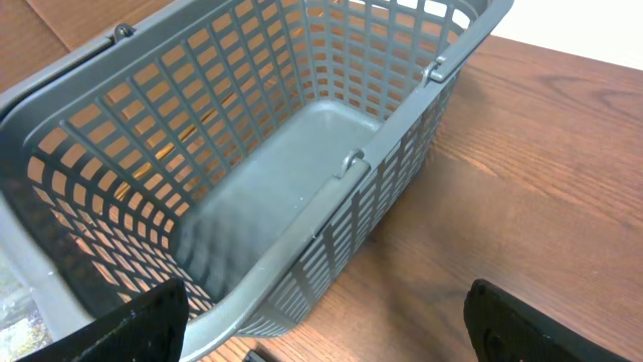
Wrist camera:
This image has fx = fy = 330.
the grey basket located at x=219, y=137 horizontal side vs hand: left
remaining stroke from fingertips to the grey basket: 14.6 in
